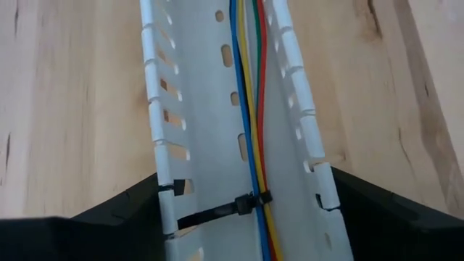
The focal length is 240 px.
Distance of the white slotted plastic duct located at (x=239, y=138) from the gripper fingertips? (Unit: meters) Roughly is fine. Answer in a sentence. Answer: The straight-line distance between the gripper tips and the white slotted plastic duct located at (x=239, y=138) is 0.02 m.
